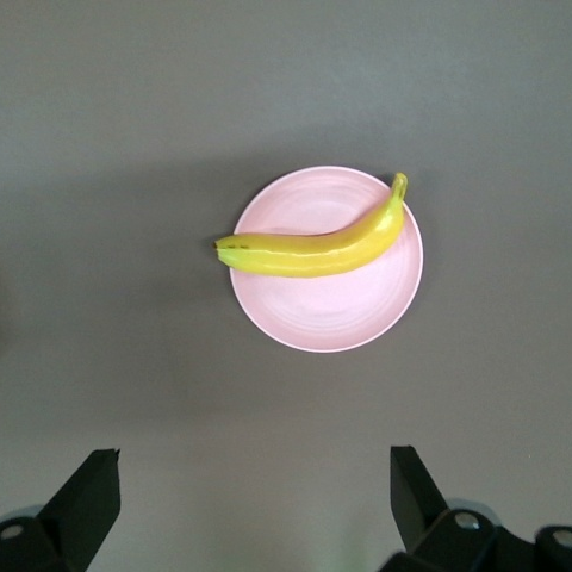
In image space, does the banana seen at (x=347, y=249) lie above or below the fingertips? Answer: The banana seen at (x=347, y=249) appears above the fingertips in the picture.
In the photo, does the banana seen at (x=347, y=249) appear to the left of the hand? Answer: no
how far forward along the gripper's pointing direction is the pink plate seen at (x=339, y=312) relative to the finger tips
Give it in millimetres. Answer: 340 millimetres ahead.
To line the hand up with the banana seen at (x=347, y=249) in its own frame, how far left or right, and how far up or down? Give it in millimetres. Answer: Move 74 millimetres to the right and 63 millimetres up.
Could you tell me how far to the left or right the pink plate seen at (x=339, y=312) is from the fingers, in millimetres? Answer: Something like 72 millimetres to the right.
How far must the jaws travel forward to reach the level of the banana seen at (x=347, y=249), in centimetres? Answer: 29.3 centimetres forward.
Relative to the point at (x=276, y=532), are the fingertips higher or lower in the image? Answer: The fingertips are higher in the image.
